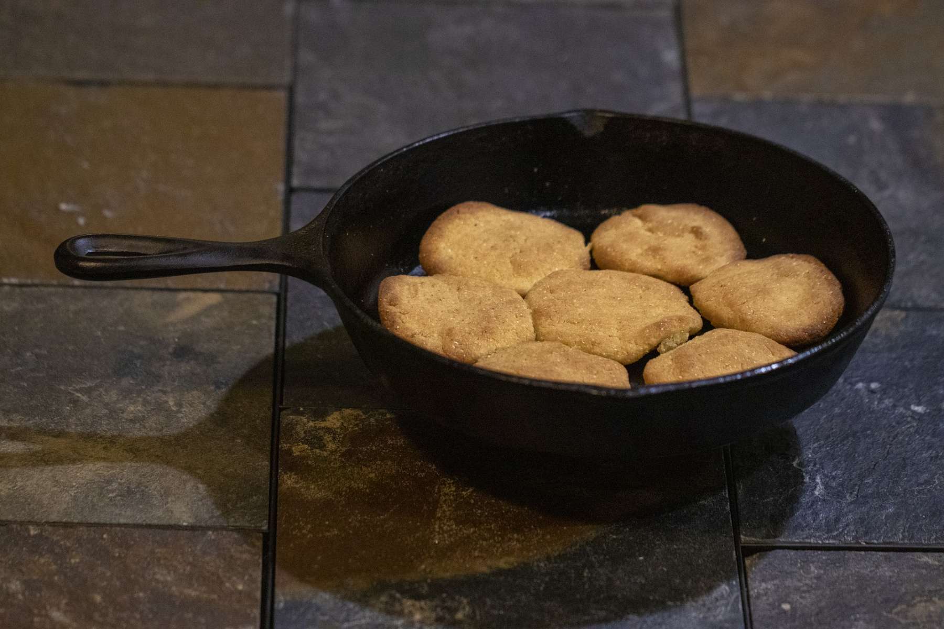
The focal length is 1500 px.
1. Tell me: the biscuit @ (612, 312) or the pan rim, which is nearer the camera?
The pan rim
2. Which one is more distant from the lens: point (261, 31) or point (310, 492)?
Point (261, 31)
3. Checking: how far is the skillet handle from my camera right now?
66.3 centimeters
